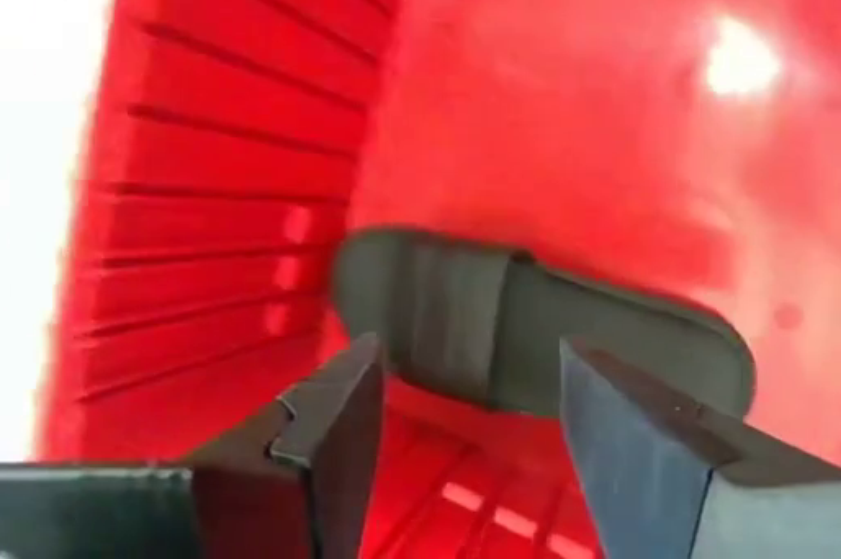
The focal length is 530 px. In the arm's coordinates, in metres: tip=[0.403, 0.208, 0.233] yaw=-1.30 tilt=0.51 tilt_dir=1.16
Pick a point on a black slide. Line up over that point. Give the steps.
Black slide: at (470, 311)
Where the gripper would land: (601, 289)
Error right in the picture ≈ -0.074 m
Error up in the picture ≈ -0.013 m
Picture right, in the arm's axes = (cos(yaw), sin(yaw)) = (cos(-1.30), sin(-1.30)) = (0.267, -0.964)
Picture up, in the arm's axes = (-sin(yaw), cos(yaw)) = (0.964, 0.267)
Move = error right × picture right + error up × picture up = -0.074 × (0.267, -0.964) + (-0.013) × (0.964, 0.267) = (-0.032, 0.068) m
Goal = tip + move = (0.403, 0.208) + (-0.032, 0.068) = (0.371, 0.276) m
Distance to move = √((-0.032)² + 0.068²) = 0.075 m
Lined up before the move (within 0.02 m)? 0.075 ≥ 0.02, so no
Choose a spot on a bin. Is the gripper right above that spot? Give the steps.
Bin: at (612, 120)
Where the gripper would land: (601, 289)
Error right in the picture ≈ 0.006 m
Error up in the picture ≈ 0.099 m
Picture right, in the arm's axes = (cos(yaw), sin(yaw)) = (cos(-1.30), sin(-1.30)) = (0.267, -0.964)
Picture up, in the arm's axes = (-sin(yaw), cos(yaw)) = (0.964, 0.267)
Move = error right × picture right + error up × picture up = 0.006 × (0.267, -0.964) + 0.099 × (0.964, 0.267) = (0.097, 0.021) m
Goal = tip + move = (0.403, 0.208) + (0.097, 0.021) = (0.500, 0.229) m
Distance to move = √(0.097² + 0.021²) = 0.099 m
Lined up (within 0.02 m)? 0.099 ≥ 0.02, so no
